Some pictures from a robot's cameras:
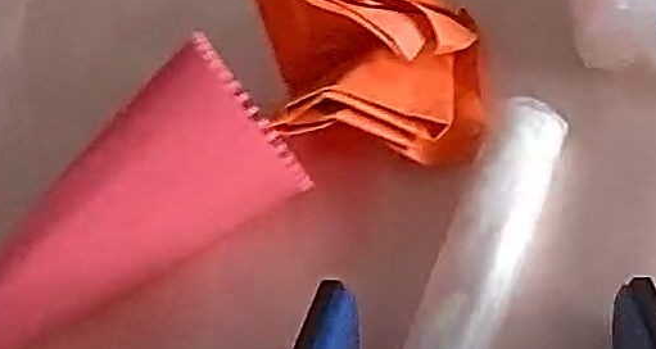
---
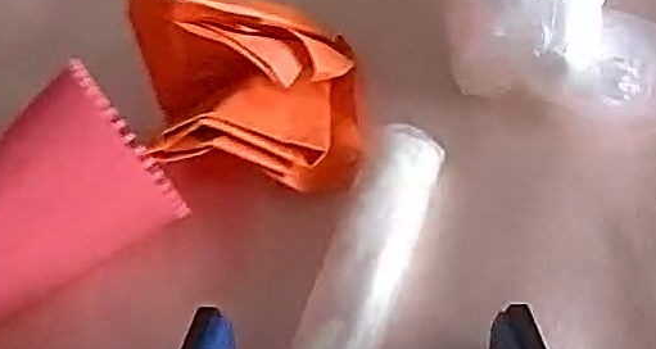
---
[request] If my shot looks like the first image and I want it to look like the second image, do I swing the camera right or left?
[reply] Right.
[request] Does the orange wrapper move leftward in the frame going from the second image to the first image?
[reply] No.
